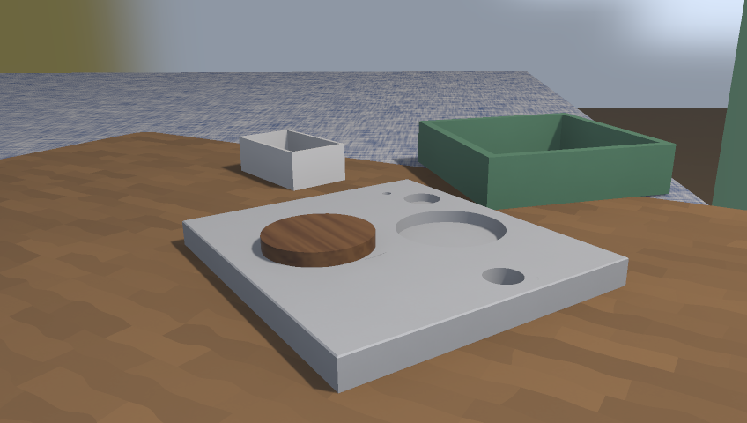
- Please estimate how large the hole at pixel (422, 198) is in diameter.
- 0.018 m.
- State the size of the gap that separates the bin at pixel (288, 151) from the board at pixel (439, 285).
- 0.052 m.
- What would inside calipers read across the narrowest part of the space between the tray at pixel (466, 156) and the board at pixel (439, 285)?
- 0.021 m.
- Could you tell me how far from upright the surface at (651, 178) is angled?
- 0 degrees.
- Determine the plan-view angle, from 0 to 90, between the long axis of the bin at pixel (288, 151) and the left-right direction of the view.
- 51 degrees.
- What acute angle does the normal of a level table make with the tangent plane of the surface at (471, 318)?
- 0 degrees.
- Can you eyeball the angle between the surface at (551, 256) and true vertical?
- 90 degrees.
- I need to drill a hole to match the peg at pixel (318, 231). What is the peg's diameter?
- 0.046 m.
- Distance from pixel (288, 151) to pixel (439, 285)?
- 0.182 m.
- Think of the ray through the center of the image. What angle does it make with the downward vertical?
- 72 degrees.
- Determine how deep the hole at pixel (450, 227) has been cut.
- 0.006 m.
